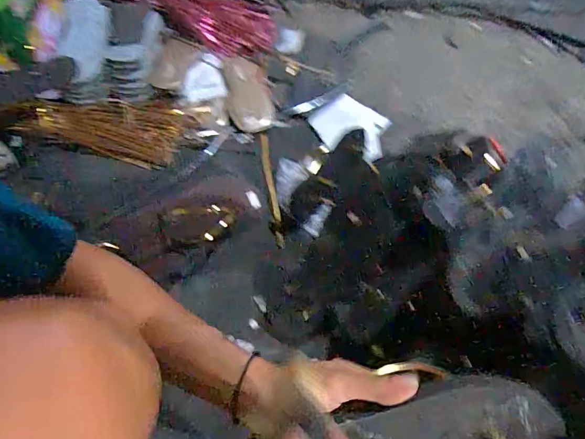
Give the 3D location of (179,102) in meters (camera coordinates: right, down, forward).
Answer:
(-0.241, -0.249, 0.866)

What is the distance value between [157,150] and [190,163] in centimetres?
6.9

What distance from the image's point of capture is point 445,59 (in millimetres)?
1077

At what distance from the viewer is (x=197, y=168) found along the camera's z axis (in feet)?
2.568

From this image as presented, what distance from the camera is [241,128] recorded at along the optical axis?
0.831 metres

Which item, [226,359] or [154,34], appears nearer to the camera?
[226,359]

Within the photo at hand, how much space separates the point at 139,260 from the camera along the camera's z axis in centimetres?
61.7

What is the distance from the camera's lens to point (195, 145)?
2.624 feet

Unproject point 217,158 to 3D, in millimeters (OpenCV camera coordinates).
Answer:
(-146, -119, 792)

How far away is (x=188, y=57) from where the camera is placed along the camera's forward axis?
0.911 meters

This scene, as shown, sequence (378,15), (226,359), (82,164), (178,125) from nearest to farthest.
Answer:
(226,359)
(82,164)
(178,125)
(378,15)

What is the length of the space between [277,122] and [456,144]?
367 millimetres

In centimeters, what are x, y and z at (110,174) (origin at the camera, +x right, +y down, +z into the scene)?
(-32.2, -8.0, 72.2)

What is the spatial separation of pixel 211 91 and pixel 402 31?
1.779ft

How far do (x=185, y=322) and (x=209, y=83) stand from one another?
687 mm

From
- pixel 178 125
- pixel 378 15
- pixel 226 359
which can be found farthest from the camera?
pixel 378 15

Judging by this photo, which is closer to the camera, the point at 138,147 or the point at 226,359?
the point at 226,359

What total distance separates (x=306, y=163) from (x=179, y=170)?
23.9 centimetres

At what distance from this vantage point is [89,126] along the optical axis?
757mm

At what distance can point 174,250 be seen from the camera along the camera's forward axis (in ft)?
2.067

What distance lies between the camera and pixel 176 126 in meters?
0.814

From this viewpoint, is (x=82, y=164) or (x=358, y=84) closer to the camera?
(x=82, y=164)

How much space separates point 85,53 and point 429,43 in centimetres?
84.2
